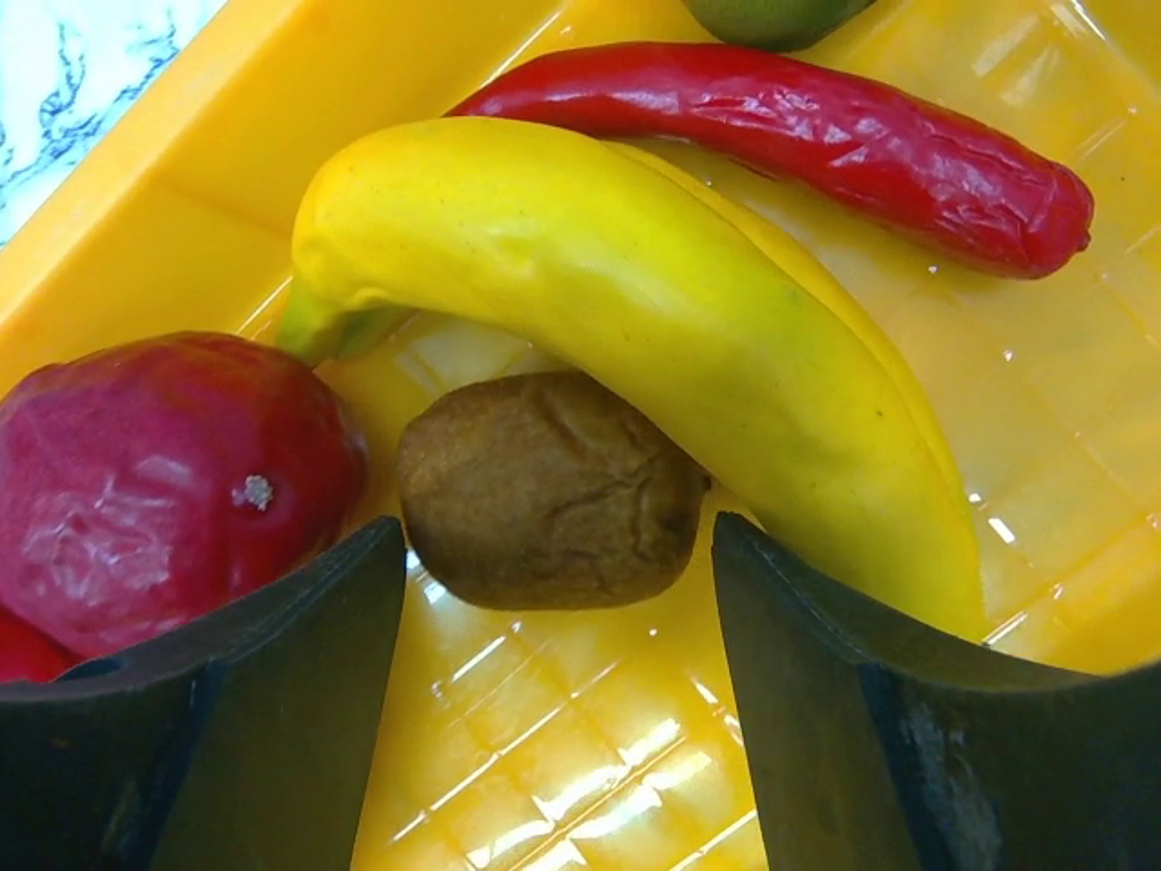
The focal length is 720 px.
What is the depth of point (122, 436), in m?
0.122
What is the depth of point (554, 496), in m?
0.139
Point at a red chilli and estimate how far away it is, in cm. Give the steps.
Pixel: (817, 127)
Edge pixels: (532, 60), (1091, 222)
Size in the image = sqrt((1091 - 532)^2 + (222 - 60)^2) = 582 px
Real size: about 12.1 cm
Distance from the camera = focal length * real size / size in the image = 720 * 12.1 / 582 = 15.0 cm
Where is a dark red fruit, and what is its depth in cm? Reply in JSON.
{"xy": [164, 481], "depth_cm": 12.2}
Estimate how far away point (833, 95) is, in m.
0.142
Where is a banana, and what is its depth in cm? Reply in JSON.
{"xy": [672, 309], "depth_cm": 10.7}
